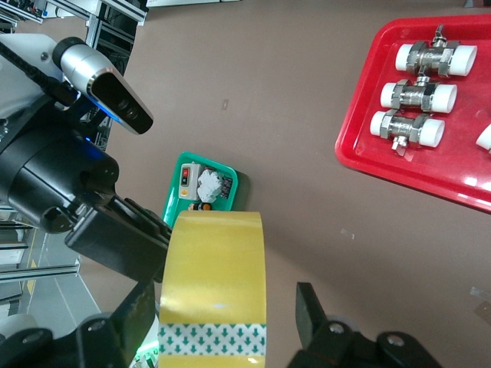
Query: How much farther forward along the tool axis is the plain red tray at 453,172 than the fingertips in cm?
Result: 29.4
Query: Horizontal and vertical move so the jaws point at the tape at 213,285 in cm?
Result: left by 0.8, up by 0.4
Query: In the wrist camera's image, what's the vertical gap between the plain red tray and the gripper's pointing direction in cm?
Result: up by 4.6
